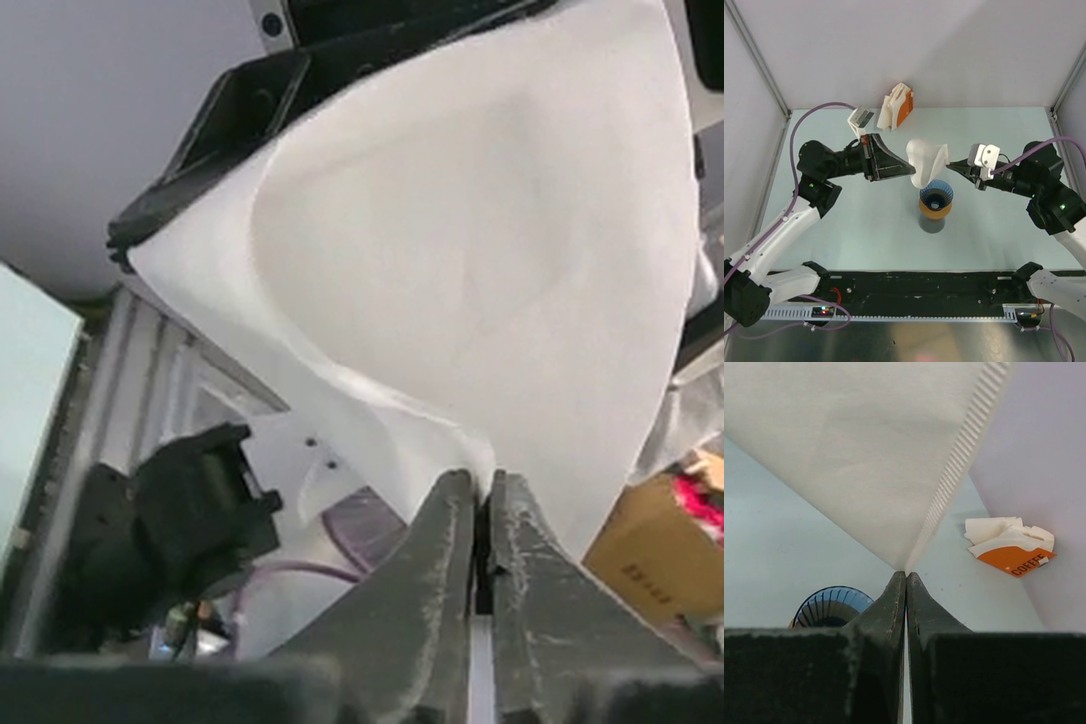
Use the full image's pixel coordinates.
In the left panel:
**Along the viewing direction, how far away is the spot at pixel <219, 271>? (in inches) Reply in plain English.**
The z-distance from the camera to the spot at pixel <219, 271> is 6.6 in.

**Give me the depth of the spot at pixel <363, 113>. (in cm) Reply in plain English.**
In this image, the depth of the spot at pixel <363, 113> is roughly 17.2 cm.

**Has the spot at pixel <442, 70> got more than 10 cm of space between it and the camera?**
yes

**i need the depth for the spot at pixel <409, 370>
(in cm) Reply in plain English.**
The spot at pixel <409, 370> sits 16.9 cm from the camera.

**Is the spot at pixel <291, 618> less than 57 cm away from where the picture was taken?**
no

